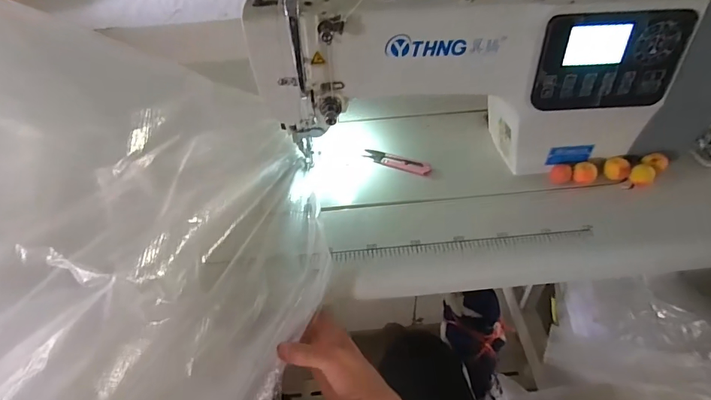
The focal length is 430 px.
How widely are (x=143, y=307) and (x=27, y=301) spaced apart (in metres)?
0.10

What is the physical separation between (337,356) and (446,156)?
0.956 ft

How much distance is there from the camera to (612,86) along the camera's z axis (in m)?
0.45

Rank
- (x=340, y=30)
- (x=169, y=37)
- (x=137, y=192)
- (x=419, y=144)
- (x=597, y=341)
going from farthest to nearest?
1. (x=169, y=37)
2. (x=597, y=341)
3. (x=419, y=144)
4. (x=137, y=192)
5. (x=340, y=30)

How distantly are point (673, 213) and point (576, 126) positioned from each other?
0.52 meters

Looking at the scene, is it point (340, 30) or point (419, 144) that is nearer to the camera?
point (340, 30)

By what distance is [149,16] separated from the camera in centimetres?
249.5

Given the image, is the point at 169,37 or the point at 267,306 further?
the point at 169,37

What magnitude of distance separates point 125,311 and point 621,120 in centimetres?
57.7

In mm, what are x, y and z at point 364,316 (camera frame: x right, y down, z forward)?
(21, 299, 1115)

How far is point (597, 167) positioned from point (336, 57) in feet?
1.19

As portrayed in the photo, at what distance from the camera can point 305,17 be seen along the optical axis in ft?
1.35

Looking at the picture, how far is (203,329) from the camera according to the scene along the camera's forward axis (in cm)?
42.9

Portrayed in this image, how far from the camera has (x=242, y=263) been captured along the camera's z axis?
472 millimetres

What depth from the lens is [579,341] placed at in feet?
3.34

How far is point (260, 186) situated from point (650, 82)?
45.8 cm

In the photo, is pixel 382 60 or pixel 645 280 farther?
pixel 645 280

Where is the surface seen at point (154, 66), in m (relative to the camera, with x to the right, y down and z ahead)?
(-0.283, -0.187, 0.591)

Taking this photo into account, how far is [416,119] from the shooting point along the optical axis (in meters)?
0.60

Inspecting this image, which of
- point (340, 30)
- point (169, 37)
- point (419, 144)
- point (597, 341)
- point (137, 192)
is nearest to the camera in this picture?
point (340, 30)

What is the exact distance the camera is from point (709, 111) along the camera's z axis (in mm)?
510

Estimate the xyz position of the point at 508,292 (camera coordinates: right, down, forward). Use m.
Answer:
(0.409, 0.248, 1.157)

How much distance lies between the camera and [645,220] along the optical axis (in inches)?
36.87
